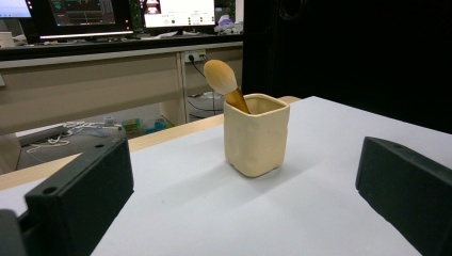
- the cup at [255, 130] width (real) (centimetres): 10
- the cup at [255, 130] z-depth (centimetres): 32
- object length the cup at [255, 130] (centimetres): 14
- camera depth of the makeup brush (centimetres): 32
